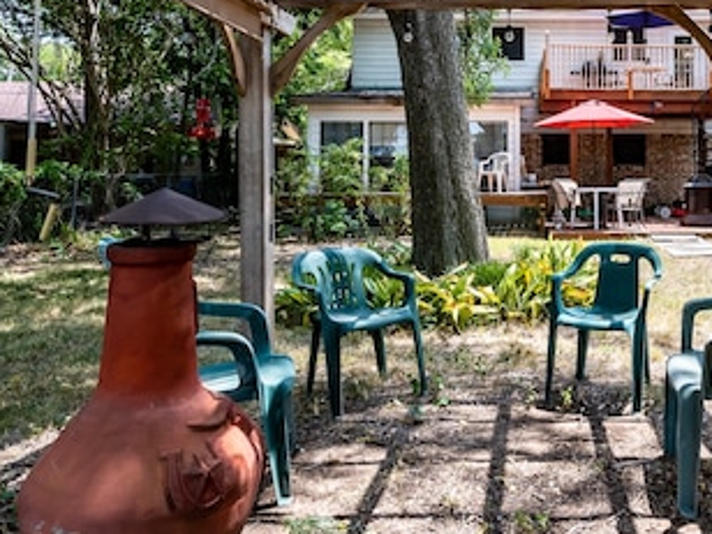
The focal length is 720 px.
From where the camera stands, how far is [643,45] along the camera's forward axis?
1272 centimetres

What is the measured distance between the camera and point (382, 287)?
6.02m

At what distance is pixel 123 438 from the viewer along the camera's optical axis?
222 centimetres

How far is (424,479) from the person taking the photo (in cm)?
325

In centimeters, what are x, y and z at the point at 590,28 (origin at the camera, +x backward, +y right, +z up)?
(-1443, 504, 511)

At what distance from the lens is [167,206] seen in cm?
234

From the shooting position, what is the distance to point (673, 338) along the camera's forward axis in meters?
5.26

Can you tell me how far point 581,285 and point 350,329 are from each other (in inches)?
110

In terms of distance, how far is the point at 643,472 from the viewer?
316 cm

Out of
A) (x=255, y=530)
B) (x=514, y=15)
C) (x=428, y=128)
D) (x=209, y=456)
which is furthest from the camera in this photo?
(x=514, y=15)

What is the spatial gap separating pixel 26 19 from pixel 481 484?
503 inches

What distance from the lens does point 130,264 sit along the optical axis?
2.29 m

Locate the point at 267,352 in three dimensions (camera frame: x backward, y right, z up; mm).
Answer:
(-3530, -392, -389)

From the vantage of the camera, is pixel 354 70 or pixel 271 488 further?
pixel 354 70

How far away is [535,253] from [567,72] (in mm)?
7874

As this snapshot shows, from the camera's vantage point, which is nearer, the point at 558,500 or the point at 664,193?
the point at 558,500

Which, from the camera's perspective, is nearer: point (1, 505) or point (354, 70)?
point (1, 505)

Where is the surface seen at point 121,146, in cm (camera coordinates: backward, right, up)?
(-1315, -398, 214)

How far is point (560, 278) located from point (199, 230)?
10467mm

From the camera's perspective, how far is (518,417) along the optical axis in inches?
155

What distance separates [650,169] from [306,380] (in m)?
11.8

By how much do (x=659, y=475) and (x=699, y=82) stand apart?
38.2 ft

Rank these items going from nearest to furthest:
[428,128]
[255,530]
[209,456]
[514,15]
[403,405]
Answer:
[209,456], [255,530], [403,405], [428,128], [514,15]
